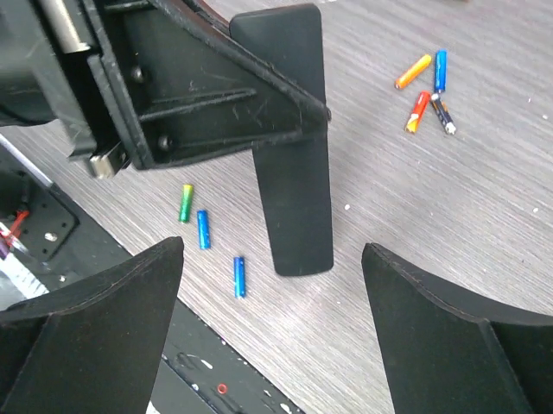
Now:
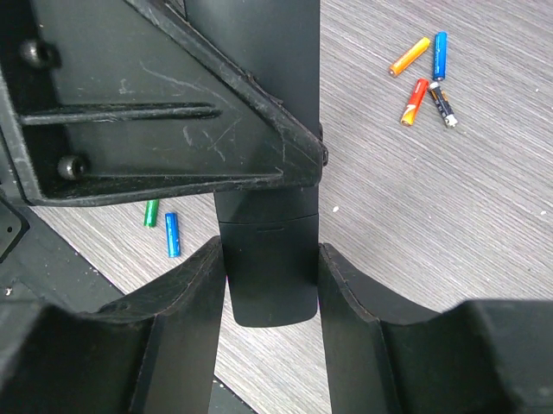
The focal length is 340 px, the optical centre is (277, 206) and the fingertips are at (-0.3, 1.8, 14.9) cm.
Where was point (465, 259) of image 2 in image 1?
[464, 251]
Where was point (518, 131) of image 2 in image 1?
[512, 137]
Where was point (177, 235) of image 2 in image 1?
[207, 229]
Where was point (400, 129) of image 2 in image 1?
[405, 136]
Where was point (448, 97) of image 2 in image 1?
[448, 107]
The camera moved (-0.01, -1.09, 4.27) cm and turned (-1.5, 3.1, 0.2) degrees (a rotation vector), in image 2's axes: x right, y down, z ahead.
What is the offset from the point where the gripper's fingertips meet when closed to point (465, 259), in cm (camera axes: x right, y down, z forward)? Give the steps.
Same point in image 1: (464, 251)
Lens distortion: small
Without the rotation = (464, 251) rotated by (1.5, -3.1, -0.2) degrees = (440, 240)
Parallax in x = 440 - 465 = -25 px
Pixels from centre = 440 - 277 = 163 px
Depth = (focal length * move right - pixels from centre * move ahead) / parallax = (340 * (-0.01) - 163 * 4.27) / (-25) = (-3.4 - 696.01) / (-25) = -699.41 / (-25) = 28.0 cm
Right of the camera = (x - centre x) * depth / focal length = (465 - 277) * 28.0 / 340 = 15.5 cm
Down from the camera = (y - centre y) * depth / focal length = (259 - 206) * 28.0 / 340 = 4.4 cm
Offset = (right, down, depth) - fingertips = (15.5, 4.4, 28.0) - (-0.3, 1.8, 14.9) = (15.8, 2.6, 13.1) cm
Between the fingers? no
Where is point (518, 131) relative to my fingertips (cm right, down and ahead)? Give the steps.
Same point in image 1: (512, 137)
Lens distortion: small
Without the rotation = (512, 137) rotated by (1.5, -3.1, -0.2) degrees = (487, 129)
Parallax in x = 487 - 518 = -31 px
Pixels from centre = 487 - 277 = 210 px
Depth = (focal length * move right - pixels from centre * move ahead) / parallax = (340 * (-0.01) - 210 * 4.27) / (-31) = (-3.4 - 896.7) / (-31) = -900.1 / (-31) = 29.0 cm
Right of the camera ≈ 20.8 cm
Down from the camera ≈ -6.5 cm
Offset = (right, down, depth) - fingertips = (20.8, -6.5, 29.0) - (-0.3, 1.8, 14.9) = (21.1, -8.3, 14.1) cm
Between the fingers? no
